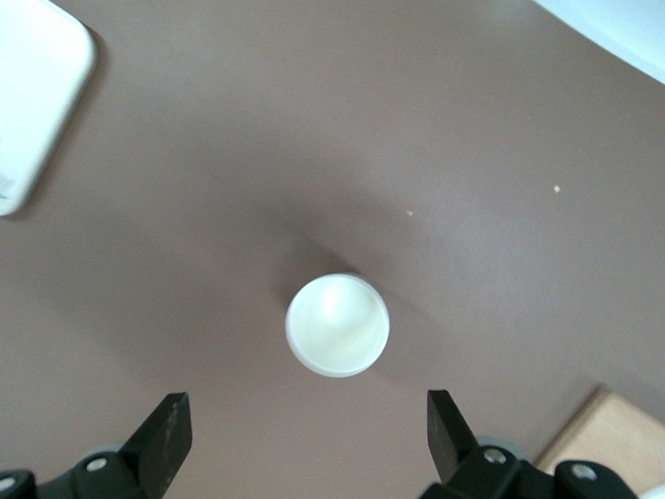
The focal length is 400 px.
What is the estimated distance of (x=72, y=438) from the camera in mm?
436

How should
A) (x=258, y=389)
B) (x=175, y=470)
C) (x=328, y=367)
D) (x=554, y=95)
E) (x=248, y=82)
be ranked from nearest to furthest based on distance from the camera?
(x=175, y=470) < (x=328, y=367) < (x=554, y=95) < (x=248, y=82) < (x=258, y=389)

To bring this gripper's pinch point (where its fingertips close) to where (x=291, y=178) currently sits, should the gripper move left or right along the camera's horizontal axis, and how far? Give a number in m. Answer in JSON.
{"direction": "left", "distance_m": 0.030}

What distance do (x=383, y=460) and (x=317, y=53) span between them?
0.390 m

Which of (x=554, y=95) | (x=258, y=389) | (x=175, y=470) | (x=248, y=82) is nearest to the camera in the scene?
(x=175, y=470)

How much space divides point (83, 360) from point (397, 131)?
0.400m

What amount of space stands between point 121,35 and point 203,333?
0.303m

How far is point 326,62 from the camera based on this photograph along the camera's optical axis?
36.4cm

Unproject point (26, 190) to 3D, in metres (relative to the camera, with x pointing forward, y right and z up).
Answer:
(0.414, -0.321, 0.063)

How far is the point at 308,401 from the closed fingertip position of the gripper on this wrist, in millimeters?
248

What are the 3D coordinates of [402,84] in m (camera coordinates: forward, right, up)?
(0.357, 0.060, 0.148)

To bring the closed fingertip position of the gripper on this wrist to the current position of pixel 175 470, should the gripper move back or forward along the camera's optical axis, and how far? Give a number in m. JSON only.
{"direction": "back", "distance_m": 0.029}

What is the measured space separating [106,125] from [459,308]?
0.388 m

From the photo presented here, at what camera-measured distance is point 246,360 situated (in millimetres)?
400

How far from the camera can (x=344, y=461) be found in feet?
1.296

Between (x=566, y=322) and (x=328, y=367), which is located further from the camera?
(x=566, y=322)

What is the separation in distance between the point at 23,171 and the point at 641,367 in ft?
2.042

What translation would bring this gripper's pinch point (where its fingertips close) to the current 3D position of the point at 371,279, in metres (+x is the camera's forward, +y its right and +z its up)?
(0.212, 0.045, 0.034)

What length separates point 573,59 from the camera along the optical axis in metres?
0.336

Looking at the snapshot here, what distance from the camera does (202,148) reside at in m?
0.388

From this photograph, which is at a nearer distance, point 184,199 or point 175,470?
point 175,470

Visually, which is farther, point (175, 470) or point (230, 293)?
point (230, 293)

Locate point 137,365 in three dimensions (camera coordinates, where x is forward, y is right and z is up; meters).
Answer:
(0.418, -0.206, -0.119)

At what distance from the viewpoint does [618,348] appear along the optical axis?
0.350 meters

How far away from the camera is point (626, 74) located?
13.06 inches

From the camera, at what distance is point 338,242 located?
1.238ft

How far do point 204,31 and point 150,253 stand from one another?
0.221 m
